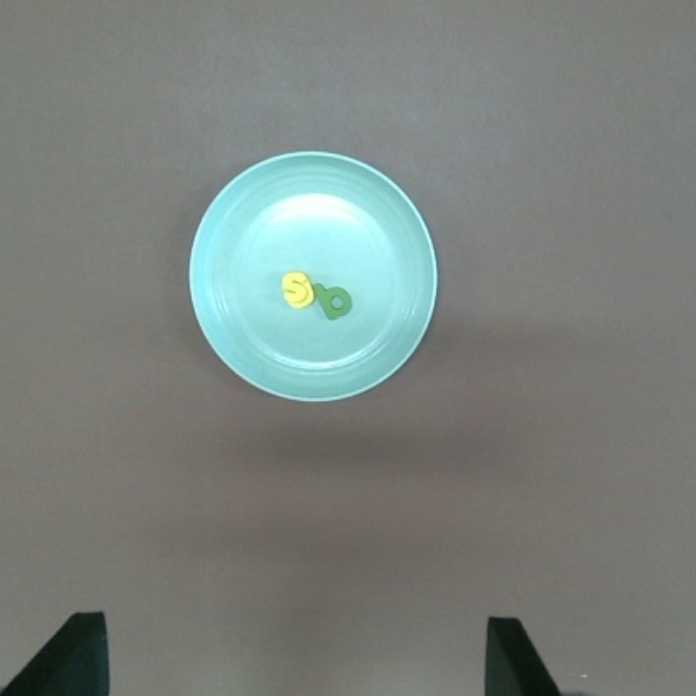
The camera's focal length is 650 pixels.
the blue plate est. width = 19.7 centimetres
